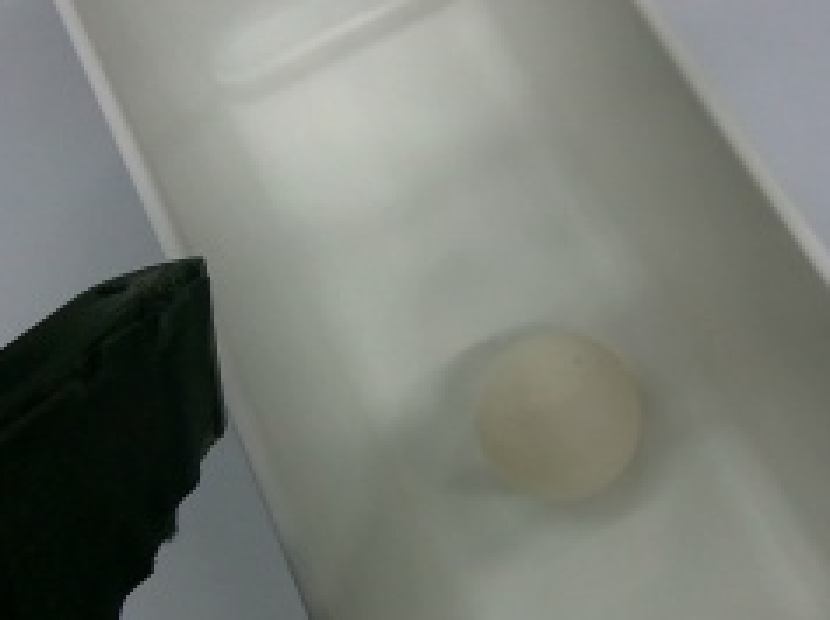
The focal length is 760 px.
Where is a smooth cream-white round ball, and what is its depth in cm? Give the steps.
Position in the image: (562, 394)
Endpoints: (558, 334), (558, 499)
Apparent span = 499 - 334 = 165 px
Physical span ~ 4.4 cm
Distance = focal length * physical span / apparent span = 760 * 4.4 / 165 = 20.3 cm
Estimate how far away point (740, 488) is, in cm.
19.9
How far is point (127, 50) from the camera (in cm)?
18.3
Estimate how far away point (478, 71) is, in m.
0.237
